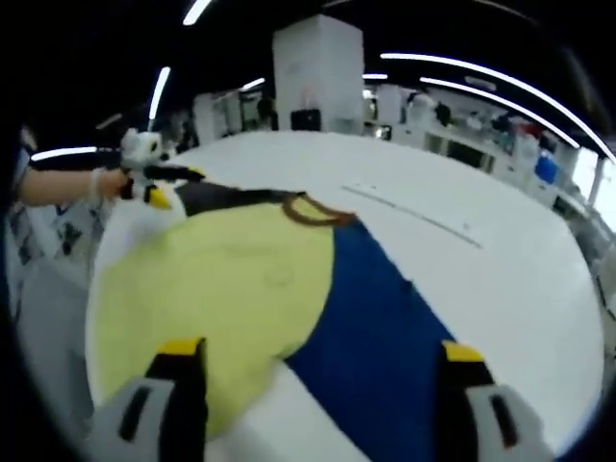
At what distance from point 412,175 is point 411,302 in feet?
1.355

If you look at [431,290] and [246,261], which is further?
[246,261]

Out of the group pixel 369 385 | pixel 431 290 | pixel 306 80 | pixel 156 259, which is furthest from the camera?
pixel 306 80

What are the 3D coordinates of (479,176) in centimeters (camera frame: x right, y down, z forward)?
(60.1, -26.4, 53.0)

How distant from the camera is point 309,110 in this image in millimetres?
2157

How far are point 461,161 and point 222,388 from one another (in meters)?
3.361

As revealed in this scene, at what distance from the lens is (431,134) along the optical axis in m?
1.708

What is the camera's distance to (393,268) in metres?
0.223

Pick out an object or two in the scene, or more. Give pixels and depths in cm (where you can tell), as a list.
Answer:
- panel (415,216): 31.5 cm
- blue sleeve (385,318): 17.4 cm
- white pillar (318,68)
- black sleeve (227,199): 38.8 cm

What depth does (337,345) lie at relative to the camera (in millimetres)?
156

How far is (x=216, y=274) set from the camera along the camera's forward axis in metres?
0.226

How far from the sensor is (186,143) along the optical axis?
400.4 centimetres

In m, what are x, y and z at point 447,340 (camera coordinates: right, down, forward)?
(0.123, 0.088, 0.148)

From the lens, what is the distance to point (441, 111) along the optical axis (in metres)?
3.604

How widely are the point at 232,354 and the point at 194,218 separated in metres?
0.296

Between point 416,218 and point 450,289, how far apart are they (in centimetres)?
15.4

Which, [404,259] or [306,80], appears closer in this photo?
[404,259]

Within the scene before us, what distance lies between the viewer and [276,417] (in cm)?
11.1
